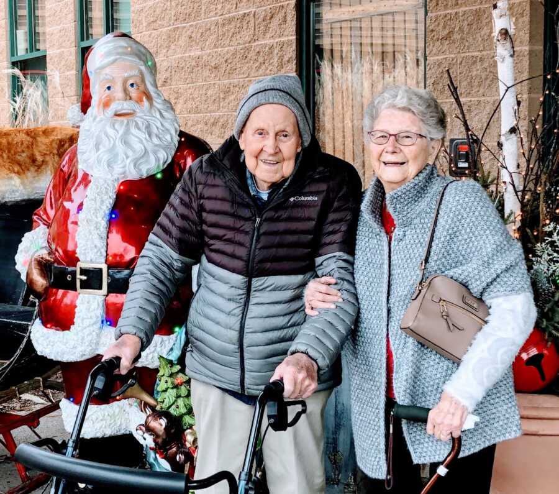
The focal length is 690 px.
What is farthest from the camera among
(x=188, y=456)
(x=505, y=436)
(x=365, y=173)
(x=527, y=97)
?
(x=365, y=173)

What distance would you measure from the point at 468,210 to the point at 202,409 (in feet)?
4.03

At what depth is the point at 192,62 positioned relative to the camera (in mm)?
6668

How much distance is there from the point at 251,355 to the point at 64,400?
1.57 m

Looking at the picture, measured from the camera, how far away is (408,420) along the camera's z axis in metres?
2.21

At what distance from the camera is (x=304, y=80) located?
5.90 meters

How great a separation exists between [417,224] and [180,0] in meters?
5.24

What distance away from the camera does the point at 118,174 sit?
3355mm

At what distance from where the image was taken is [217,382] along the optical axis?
2.52 m

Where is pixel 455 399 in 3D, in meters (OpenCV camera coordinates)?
(0.51, 0.45, 2.02)

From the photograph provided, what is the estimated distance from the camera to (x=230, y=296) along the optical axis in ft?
8.11

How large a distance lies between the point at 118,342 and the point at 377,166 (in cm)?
106

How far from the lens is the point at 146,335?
7.98 feet

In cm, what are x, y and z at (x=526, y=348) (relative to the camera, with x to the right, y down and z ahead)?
(106, 44, 299)

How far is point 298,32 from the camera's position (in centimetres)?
584

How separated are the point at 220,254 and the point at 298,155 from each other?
18.4 inches

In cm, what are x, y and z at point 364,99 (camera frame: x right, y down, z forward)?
(70, -120, 568)

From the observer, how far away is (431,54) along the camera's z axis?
493 centimetres

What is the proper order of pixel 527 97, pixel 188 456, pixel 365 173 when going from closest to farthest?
pixel 188 456, pixel 527 97, pixel 365 173

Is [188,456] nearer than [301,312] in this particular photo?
No

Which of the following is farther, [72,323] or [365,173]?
[365,173]

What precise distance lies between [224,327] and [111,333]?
1.05 metres
